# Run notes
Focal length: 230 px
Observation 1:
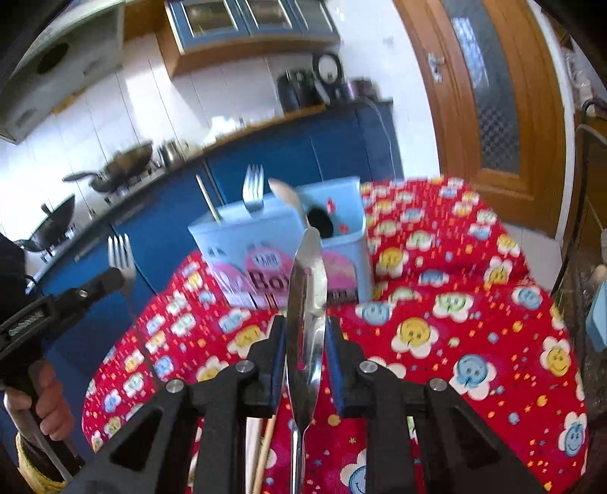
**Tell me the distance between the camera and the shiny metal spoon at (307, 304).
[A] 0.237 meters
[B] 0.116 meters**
[B] 0.116 meters

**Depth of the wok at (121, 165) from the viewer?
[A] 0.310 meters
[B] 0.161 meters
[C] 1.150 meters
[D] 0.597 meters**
[D] 0.597 meters

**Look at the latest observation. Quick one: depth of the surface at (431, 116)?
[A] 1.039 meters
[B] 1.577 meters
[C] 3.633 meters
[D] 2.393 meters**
[A] 1.039 meters

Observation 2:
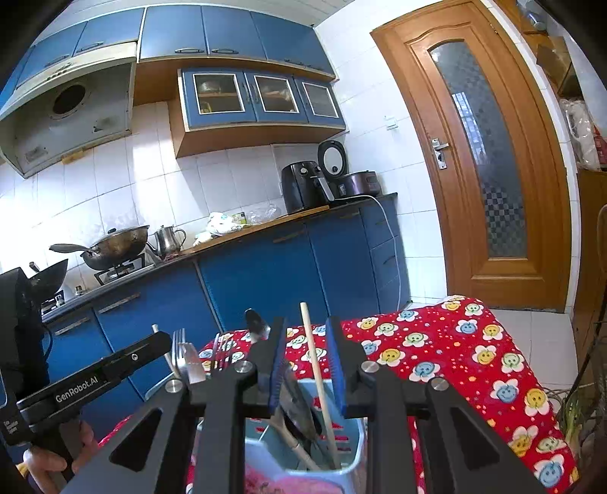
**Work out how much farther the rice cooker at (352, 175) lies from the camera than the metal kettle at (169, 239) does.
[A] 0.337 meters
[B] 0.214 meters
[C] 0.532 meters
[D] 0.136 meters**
[A] 0.337 meters

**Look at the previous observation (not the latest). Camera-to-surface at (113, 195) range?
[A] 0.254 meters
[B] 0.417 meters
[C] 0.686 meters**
[C] 0.686 meters

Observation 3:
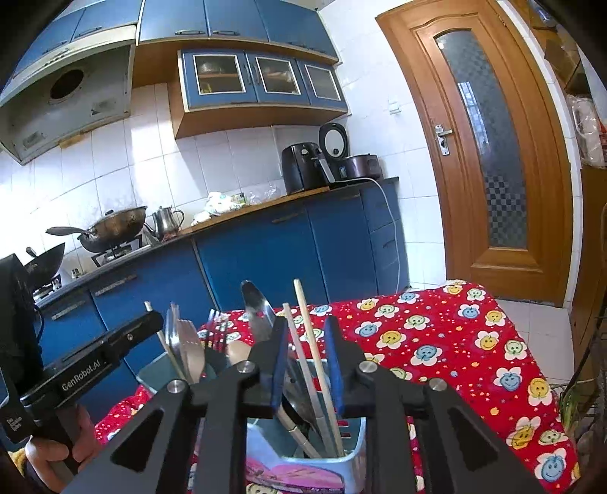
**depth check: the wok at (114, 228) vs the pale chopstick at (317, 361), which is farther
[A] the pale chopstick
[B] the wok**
[B] the wok

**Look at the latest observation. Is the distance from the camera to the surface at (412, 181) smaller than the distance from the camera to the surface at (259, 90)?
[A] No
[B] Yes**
[A] No

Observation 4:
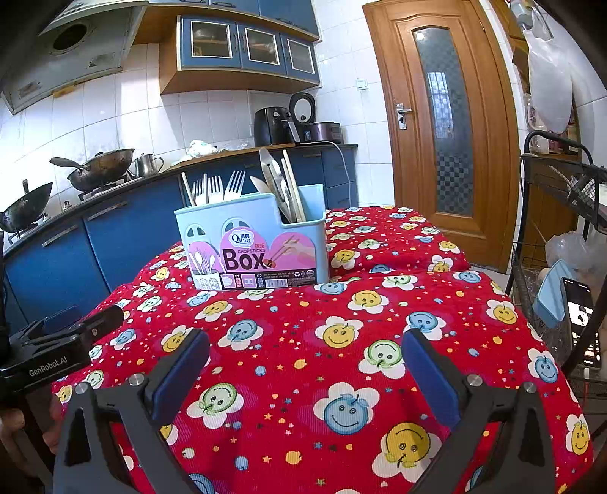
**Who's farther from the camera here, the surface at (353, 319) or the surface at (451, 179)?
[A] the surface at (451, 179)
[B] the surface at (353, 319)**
[A] the surface at (451, 179)

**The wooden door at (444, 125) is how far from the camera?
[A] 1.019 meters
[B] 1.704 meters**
[A] 1.019 meters

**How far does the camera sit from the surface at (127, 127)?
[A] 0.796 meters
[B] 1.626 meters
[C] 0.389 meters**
[A] 0.796 meters

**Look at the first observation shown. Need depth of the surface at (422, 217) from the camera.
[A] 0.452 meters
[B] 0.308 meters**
[B] 0.308 meters

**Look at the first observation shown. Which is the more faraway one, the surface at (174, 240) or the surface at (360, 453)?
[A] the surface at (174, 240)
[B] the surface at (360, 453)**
[A] the surface at (174, 240)

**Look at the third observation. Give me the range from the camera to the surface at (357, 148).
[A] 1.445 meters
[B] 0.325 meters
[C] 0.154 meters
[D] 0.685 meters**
[A] 1.445 meters

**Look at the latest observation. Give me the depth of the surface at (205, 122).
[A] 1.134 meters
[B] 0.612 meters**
[A] 1.134 meters

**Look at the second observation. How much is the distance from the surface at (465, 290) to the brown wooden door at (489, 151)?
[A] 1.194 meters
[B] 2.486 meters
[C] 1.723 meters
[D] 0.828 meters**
[D] 0.828 meters

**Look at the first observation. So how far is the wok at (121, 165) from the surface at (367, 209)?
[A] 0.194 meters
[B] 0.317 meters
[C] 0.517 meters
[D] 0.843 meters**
[D] 0.843 meters

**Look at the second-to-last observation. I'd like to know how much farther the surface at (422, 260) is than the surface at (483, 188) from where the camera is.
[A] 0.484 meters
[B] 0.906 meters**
[A] 0.484 meters

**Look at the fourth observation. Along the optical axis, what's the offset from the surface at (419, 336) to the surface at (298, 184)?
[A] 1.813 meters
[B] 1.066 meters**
[B] 1.066 meters

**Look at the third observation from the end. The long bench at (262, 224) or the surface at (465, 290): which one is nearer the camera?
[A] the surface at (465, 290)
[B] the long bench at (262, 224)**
[B] the long bench at (262, 224)

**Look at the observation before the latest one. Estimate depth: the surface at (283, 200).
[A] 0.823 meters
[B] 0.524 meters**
[A] 0.823 meters

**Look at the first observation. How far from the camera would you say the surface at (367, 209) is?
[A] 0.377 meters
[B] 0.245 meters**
[A] 0.377 meters

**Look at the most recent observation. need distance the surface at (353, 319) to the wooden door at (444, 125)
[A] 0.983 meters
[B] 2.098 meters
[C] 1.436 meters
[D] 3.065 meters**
[C] 1.436 meters

